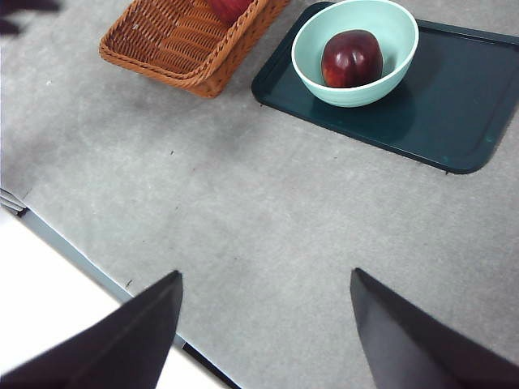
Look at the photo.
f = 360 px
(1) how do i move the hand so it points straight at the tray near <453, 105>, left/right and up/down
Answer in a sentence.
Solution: Jog 0.182m right and 0.023m up.
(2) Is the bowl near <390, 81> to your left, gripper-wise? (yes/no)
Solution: no
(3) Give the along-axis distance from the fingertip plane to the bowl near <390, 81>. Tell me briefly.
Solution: 0.243m ahead.
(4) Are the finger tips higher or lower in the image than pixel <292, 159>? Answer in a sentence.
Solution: In the image, the finger tips appear lower than pixel <292, 159>.
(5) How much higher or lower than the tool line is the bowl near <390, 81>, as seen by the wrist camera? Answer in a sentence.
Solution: You need 0.047m up.
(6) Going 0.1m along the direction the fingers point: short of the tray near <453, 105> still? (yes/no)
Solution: yes
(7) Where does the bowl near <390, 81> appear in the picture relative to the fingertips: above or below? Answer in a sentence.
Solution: In the picture, the bowl near <390, 81> is above the fingertips.
